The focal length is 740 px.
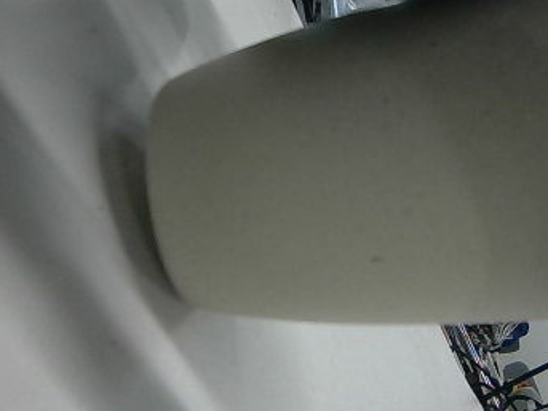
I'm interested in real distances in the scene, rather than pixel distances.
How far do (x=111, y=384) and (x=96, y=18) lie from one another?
90 millimetres

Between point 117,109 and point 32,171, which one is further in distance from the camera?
point 117,109

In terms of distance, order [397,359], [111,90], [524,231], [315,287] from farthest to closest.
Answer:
1. [397,359]
2. [111,90]
3. [315,287]
4. [524,231]

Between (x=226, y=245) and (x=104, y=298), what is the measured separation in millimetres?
25

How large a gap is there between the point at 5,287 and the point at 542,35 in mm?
88

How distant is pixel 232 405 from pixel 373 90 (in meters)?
0.092

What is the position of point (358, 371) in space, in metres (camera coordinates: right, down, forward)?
(0.035, 0.068, 0.307)

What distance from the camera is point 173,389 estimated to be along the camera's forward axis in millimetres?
153

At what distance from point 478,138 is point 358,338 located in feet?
0.759

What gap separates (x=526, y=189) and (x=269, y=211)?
43 mm

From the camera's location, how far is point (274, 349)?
0.715 ft

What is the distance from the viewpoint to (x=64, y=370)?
0.122 meters

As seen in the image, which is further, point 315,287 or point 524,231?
point 315,287

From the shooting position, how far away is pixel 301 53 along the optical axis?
12.6 cm

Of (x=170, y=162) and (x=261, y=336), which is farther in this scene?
(x=261, y=336)

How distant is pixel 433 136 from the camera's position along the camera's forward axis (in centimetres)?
11.1

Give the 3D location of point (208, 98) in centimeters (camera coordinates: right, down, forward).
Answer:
(-1.2, -2.0, 13.5)

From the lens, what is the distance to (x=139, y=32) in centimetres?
20.3

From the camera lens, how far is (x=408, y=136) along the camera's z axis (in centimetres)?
11.2

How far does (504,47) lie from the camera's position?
0.350 feet

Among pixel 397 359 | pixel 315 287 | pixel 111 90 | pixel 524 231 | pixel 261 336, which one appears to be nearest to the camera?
pixel 524 231

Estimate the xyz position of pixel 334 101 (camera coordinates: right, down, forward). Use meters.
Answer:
(0.010, -0.017, 0.119)

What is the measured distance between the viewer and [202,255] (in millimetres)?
139
